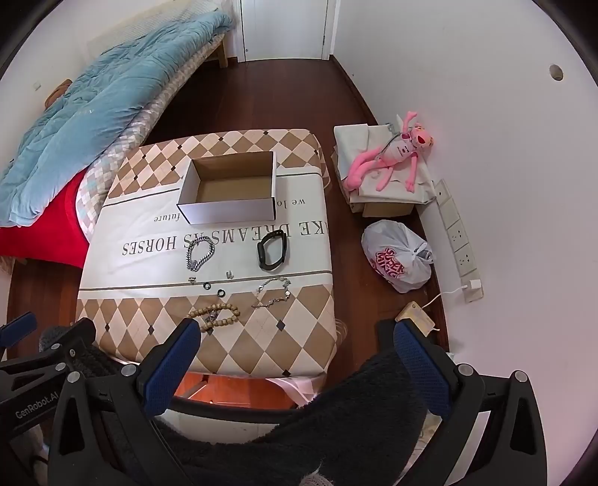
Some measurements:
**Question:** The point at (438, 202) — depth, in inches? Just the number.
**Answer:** 29

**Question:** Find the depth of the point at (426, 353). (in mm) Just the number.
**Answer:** 75

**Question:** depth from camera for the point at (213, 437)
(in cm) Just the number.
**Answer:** 28

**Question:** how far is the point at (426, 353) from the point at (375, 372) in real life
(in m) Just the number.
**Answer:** 0.33

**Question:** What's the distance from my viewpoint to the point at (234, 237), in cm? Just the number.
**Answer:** 42

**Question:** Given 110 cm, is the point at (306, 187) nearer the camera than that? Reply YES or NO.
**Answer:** YES

